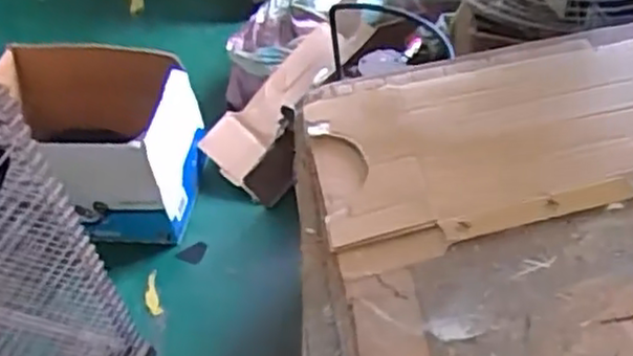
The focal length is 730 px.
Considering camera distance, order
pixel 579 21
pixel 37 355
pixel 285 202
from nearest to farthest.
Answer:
pixel 579 21 → pixel 37 355 → pixel 285 202

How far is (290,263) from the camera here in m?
1.912

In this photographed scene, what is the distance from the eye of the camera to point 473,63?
101.3 cm

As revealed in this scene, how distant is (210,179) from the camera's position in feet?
6.735

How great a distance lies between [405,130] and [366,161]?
66mm

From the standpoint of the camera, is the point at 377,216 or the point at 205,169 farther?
the point at 205,169

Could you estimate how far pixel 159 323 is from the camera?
1.774 m

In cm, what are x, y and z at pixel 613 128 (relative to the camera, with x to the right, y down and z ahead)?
(36.7, -6.3, 86.2)

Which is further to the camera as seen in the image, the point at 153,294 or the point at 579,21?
the point at 153,294

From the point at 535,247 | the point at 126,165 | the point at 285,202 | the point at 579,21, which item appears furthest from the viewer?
the point at 285,202

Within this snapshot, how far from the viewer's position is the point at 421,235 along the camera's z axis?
815mm

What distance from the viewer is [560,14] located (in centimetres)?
115.5

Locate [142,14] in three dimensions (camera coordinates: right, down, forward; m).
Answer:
(-0.627, -0.596, 2.796)

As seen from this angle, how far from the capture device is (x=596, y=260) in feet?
2.488

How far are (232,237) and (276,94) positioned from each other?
40.9 centimetres

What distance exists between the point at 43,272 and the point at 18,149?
0.358 metres

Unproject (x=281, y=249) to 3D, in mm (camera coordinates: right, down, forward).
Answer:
(-90, 190, 1941)

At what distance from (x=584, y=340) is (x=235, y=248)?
1.335m

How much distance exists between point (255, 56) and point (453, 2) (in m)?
0.587

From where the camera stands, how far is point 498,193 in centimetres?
81.3

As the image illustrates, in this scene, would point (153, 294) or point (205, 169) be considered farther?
point (205, 169)

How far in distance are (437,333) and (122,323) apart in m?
0.919

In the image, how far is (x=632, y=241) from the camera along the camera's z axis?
0.768 meters
